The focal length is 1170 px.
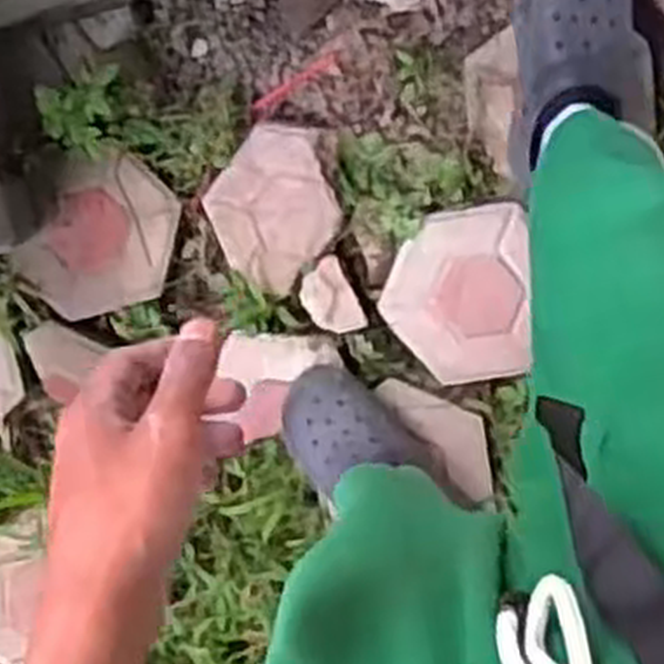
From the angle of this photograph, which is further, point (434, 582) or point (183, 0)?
point (183, 0)

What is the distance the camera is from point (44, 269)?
1.339 metres

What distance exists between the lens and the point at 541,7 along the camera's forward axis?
3.729 feet

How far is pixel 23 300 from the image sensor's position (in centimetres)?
134.8

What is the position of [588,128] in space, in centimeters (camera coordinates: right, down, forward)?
(23.4, -18.7, 106.5)

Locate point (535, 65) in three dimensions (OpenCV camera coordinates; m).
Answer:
(0.204, -0.267, 1.161)

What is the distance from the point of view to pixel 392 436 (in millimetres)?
1307

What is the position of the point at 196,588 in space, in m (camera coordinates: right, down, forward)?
(-0.158, 0.294, 1.363)

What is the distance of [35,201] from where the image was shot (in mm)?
1300

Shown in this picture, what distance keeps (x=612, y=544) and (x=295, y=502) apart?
3.034ft

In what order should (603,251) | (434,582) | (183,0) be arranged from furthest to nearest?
(183,0), (603,251), (434,582)

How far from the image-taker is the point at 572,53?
3.713 feet

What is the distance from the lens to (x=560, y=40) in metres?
1.131

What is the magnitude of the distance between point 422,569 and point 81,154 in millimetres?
872

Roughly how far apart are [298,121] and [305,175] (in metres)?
0.070

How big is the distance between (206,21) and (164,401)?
963mm

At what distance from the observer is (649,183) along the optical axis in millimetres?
823

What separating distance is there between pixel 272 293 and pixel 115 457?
0.915 metres

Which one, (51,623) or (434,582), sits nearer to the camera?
(51,623)

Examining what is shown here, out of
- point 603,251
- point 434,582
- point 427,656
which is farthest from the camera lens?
point 603,251

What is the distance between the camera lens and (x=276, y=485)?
1.360 m

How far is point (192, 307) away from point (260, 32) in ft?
1.095
